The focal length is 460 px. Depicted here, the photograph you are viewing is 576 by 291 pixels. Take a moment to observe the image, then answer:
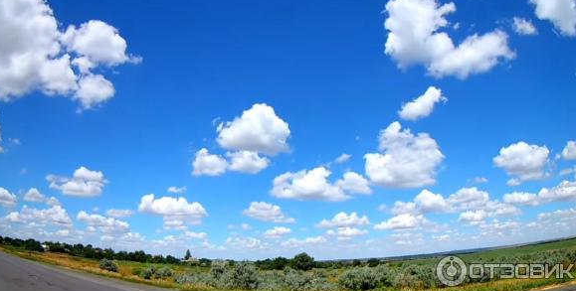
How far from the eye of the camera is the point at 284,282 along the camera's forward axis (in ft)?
148

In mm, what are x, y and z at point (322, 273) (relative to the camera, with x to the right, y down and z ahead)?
(5094, 18779, 67246)

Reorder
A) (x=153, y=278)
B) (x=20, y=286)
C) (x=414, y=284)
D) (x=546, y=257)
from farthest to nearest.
(x=153, y=278)
(x=546, y=257)
(x=414, y=284)
(x=20, y=286)

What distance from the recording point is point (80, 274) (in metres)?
45.5

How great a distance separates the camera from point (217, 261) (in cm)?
5283

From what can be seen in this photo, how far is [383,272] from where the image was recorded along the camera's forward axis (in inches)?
1783

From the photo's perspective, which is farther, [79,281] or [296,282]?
[296,282]

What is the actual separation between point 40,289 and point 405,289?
899 inches

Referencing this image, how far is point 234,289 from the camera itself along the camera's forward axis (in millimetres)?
33975

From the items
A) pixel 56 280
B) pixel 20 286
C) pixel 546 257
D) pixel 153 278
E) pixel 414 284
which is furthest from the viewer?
pixel 153 278

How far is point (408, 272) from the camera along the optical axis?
44243mm

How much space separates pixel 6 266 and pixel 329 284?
3083cm

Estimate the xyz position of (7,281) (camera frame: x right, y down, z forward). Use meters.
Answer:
(-16.39, 7.96, 26.78)

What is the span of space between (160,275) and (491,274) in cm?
4469

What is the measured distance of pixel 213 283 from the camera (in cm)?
4212

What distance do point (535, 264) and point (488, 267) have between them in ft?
10.8

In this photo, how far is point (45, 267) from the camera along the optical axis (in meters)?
53.4

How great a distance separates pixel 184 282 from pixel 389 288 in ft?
73.3

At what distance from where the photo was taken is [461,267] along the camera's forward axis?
35.0m

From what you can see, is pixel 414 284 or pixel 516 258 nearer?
pixel 414 284

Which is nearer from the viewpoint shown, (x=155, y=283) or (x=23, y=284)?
(x=23, y=284)

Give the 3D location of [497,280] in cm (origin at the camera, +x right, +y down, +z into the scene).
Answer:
(1467, 946, 3216)

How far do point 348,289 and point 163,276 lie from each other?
31.9 metres
